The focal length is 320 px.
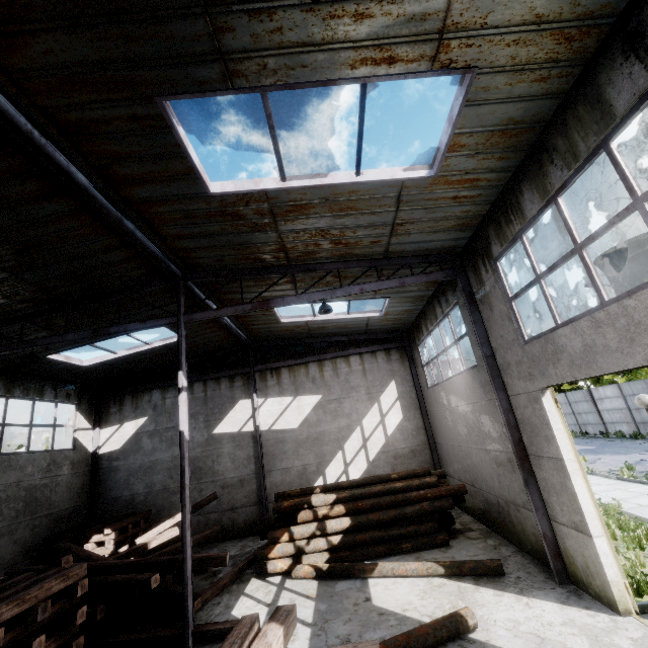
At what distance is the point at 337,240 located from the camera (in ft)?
27.1

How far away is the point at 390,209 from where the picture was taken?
23.6 feet

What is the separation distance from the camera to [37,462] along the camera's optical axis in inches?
498

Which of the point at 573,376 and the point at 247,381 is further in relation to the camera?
the point at 247,381

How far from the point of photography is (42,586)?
5.67 metres

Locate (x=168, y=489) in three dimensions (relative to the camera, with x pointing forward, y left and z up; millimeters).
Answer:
(14922, 7158, -7624)

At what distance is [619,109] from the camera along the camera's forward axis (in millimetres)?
4113

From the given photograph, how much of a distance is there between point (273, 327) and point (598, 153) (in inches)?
477

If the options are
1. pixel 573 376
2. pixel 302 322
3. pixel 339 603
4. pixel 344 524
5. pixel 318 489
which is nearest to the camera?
pixel 573 376

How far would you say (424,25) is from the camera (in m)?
3.92

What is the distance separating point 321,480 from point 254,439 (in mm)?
3627

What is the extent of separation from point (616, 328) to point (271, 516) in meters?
14.4

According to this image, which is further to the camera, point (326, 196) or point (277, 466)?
point (277, 466)

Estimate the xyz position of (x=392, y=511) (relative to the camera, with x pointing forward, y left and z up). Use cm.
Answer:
(1012, -214, -587)

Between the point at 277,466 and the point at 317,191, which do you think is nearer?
the point at 317,191

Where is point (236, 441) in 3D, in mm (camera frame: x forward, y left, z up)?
(15430, 4171, -5617)

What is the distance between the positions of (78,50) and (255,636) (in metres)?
7.24

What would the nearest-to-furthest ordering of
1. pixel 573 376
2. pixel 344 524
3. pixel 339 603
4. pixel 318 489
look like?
pixel 573 376 → pixel 339 603 → pixel 344 524 → pixel 318 489

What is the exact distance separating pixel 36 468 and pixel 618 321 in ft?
59.6

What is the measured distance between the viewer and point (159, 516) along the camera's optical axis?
14.6 meters

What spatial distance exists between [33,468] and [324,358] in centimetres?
1240

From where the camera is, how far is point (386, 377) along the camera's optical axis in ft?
52.6

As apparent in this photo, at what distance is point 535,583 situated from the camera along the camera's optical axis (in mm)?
6926
